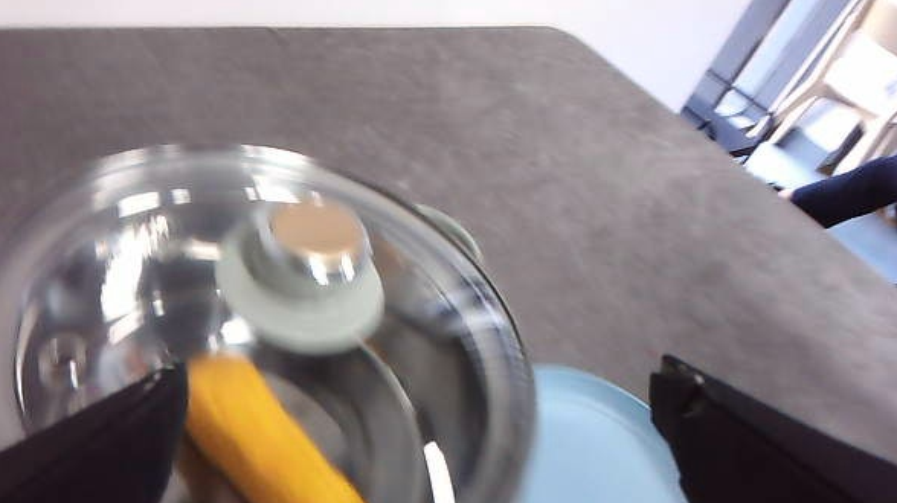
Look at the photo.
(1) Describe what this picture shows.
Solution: A slightly blurry close view of a gray tabletop shows a transparent round lid with a knob, a yellow-orange object, a light blue round item and dark gripper fingers at the edges.
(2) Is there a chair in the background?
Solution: Yes, part of a chair can be seen in the background at the upper right.
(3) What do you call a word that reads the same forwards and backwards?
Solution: A palindrome
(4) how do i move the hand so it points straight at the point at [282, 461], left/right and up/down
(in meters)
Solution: left by 0.063 / down by 0.131
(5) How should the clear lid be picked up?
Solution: Grip it by the knob on top and lift it straight up, keeping it level.
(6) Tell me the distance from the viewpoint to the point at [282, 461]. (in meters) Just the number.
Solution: 0.314
